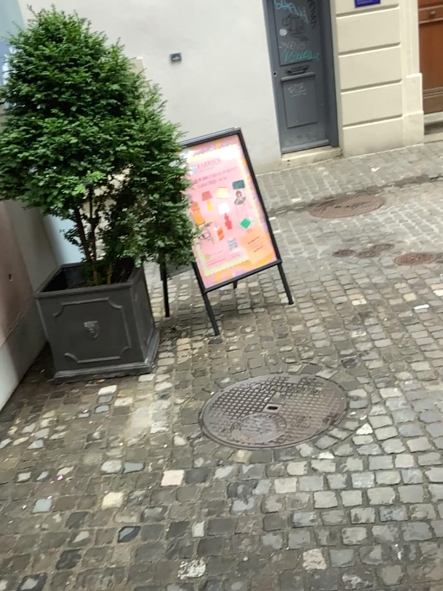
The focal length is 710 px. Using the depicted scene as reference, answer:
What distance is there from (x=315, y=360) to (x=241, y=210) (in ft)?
3.88

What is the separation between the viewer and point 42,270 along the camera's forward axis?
173 inches

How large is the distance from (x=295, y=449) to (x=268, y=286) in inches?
79.8

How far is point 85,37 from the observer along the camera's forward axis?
143 inches

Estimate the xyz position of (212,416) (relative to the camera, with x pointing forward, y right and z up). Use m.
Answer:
(3.38, -0.04, -0.58)

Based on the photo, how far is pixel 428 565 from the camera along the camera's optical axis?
2274 mm

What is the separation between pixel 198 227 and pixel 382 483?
2143mm

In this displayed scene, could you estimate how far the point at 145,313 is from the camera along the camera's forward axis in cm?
405

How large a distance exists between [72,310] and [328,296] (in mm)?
1680

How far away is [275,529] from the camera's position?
255 centimetres

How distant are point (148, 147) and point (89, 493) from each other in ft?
5.99

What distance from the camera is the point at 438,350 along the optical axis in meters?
3.64

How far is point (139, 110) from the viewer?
12.0 ft

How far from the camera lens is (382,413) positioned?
315cm

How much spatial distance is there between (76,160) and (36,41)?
627 millimetres

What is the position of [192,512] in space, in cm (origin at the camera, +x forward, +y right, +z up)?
(272, -11, -85)

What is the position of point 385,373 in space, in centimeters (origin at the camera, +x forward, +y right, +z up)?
(350, 82, -39)

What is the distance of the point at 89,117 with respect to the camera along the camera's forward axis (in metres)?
3.53
